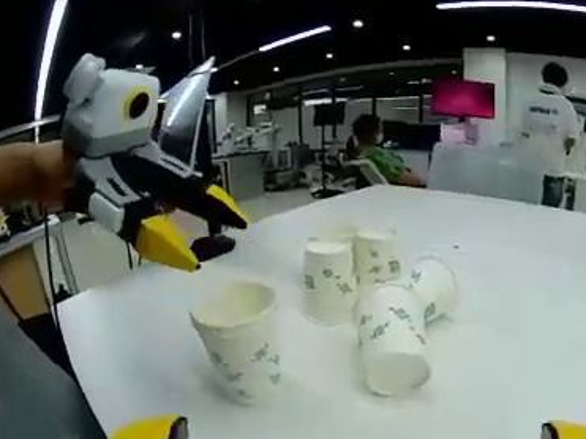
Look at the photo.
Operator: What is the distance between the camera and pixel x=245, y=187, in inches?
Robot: 206.7 inches
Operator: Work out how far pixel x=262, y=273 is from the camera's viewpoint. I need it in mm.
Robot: 539 millimeters
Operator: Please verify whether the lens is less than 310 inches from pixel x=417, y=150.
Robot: yes
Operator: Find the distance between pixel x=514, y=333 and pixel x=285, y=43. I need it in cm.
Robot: 519.7 centimeters
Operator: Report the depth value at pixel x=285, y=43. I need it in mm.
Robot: 4626 millimeters
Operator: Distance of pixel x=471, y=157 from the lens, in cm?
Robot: 109.7 centimeters
